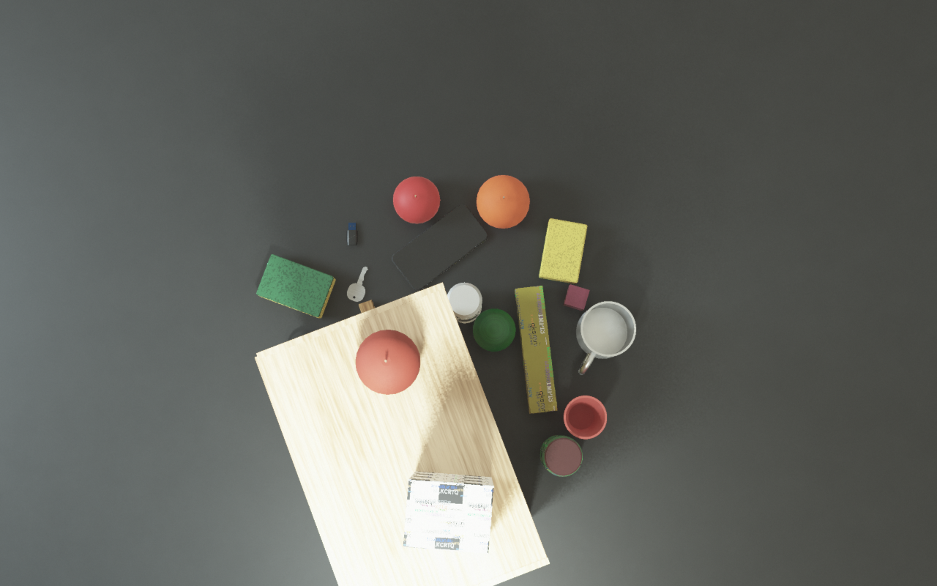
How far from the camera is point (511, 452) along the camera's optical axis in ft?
7.013

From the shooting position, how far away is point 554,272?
2.128 metres

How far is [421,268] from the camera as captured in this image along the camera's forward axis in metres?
2.153

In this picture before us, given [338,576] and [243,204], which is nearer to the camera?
[338,576]

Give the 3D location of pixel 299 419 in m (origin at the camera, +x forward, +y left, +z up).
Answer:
(1.553, 0.192, -0.144)

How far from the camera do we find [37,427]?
2143 millimetres

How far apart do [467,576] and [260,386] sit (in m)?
0.712

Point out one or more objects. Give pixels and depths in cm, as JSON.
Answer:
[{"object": "block", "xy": [576, 297], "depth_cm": 212.5}, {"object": "mug", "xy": [605, 332], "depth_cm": 214.9}]

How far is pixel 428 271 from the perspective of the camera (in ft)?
7.063

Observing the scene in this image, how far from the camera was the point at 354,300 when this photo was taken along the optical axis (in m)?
2.154

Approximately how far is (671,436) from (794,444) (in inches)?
7.58

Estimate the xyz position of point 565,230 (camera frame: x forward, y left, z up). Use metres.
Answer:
(2.133, -0.151, 0.098)

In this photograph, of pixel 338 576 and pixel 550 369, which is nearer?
pixel 338 576

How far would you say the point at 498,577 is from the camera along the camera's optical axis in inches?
60.52

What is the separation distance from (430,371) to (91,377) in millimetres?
810

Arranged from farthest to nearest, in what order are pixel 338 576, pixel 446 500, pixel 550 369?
1. pixel 550 369
2. pixel 338 576
3. pixel 446 500

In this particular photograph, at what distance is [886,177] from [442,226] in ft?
2.328

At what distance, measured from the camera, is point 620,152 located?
2.176 meters
